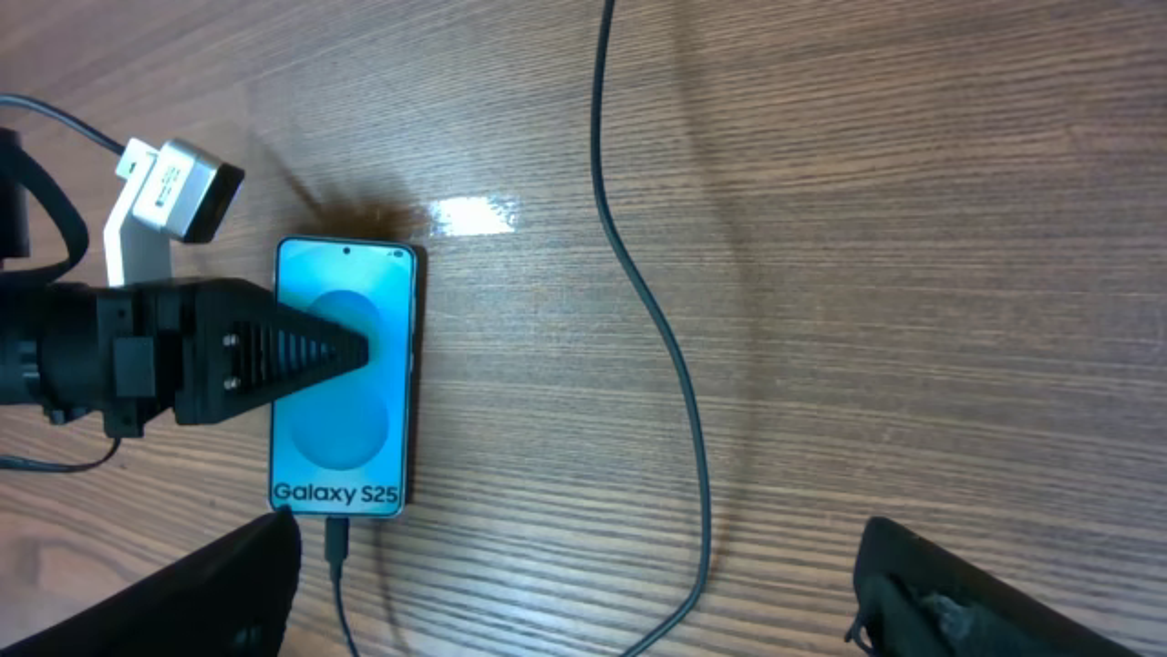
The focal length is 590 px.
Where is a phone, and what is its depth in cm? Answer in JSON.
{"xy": [347, 280], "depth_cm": 29.3}
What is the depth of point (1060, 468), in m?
0.201
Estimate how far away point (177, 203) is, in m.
0.260
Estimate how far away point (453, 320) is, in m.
0.304
